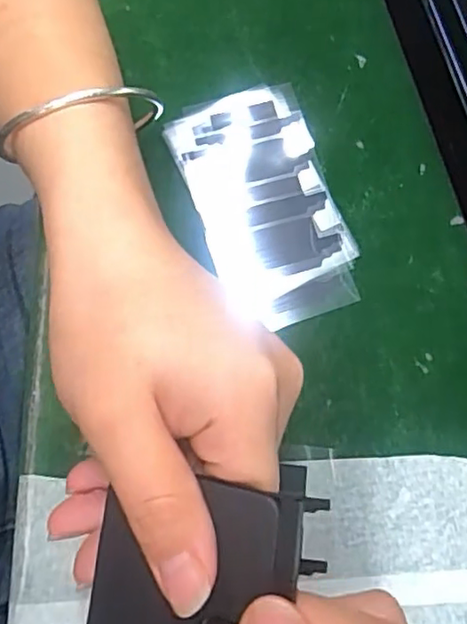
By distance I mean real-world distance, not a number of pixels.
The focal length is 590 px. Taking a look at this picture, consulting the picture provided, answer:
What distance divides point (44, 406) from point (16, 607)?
6.9 centimetres

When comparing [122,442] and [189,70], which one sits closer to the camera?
[122,442]

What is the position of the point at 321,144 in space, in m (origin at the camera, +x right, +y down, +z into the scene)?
(0.043, -0.082, 0.274)

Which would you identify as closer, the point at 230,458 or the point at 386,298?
the point at 230,458

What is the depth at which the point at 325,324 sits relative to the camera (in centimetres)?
25.9

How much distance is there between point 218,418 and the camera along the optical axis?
163 mm

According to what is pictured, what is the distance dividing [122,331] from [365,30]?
0.217 m

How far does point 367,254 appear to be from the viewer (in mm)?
265

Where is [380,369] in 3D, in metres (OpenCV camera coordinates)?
(0.063, 0.022, 0.255)

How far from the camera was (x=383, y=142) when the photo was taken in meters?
0.273

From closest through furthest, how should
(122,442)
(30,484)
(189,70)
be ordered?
(122,442) → (30,484) → (189,70)

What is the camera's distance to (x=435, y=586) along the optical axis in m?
0.241

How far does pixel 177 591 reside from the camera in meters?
0.160

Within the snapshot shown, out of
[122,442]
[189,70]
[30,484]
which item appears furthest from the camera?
[189,70]

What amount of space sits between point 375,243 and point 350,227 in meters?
0.014

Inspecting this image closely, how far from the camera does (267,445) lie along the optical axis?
0.549 feet

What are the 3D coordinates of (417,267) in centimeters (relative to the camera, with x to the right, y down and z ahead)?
(8.3, -2.2, 26.2)

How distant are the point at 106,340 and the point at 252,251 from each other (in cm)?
11.4

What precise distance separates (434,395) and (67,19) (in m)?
0.214

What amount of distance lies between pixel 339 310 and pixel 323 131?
0.088 meters

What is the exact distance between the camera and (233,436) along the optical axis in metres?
0.164

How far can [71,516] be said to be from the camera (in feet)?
0.649
